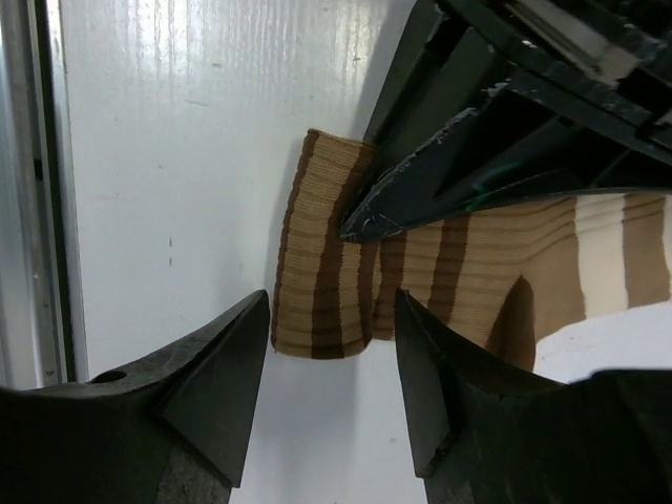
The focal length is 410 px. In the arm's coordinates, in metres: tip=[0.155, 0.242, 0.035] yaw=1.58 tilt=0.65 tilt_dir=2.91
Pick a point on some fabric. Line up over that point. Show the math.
Fabric: at (507, 275)
Where the gripper would land: (323, 283)
Offset right in the image ≈ 0.084 m
Offset up in the image ≈ -0.002 m
Image right, in the arm's axes = (cos(yaw), sin(yaw)) = (cos(1.58), sin(1.58)) = (-0.009, 1.000)
Image up, in the arm's axes = (-sin(yaw), cos(yaw)) = (-1.000, -0.009)
Move = offset right * image right + offset up * image up = 0.084 * (-0.009, 1.000) + (-0.002) * (-1.000, -0.009) = (0.001, 0.084) m
Goal = tip + move = (0.155, 0.242) + (0.001, 0.084) = (0.156, 0.326) m
Distance to move = sqrt(0.001^2 + 0.084^2) = 0.084 m
Lined up before moving (within 0.02 m)? 0.084 >= 0.02, so no
